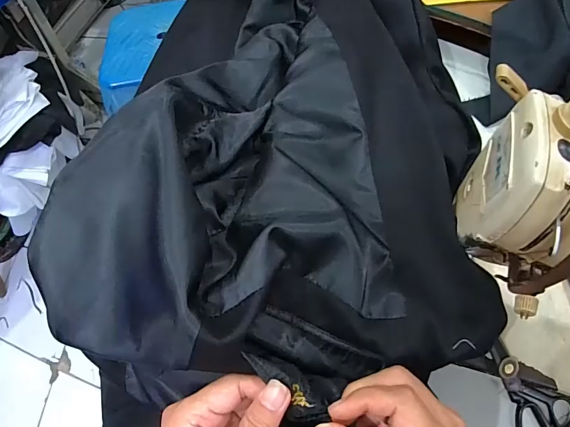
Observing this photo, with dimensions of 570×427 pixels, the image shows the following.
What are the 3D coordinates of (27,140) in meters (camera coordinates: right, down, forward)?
(-0.633, -0.205, 0.930)

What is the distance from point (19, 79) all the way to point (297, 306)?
1006 mm

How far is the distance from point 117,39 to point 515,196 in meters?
0.936

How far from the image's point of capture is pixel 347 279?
10.24 inches

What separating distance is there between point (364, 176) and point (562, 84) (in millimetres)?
298

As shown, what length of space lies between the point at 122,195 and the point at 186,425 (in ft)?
0.488

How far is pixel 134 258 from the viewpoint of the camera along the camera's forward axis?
25.1 centimetres

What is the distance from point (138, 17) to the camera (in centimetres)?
93.7

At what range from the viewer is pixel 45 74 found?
95.8 centimetres

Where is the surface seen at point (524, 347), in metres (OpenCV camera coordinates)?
(0.235, 0.119, 0.353)

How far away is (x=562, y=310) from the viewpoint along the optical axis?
0.367 meters

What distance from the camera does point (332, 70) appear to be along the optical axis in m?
0.368

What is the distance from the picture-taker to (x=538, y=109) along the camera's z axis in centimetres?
19.5

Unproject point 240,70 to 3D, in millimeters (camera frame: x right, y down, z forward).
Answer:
(-39, -135, 386)

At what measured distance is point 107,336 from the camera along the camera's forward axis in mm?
257

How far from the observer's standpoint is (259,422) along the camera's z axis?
21.8 centimetres
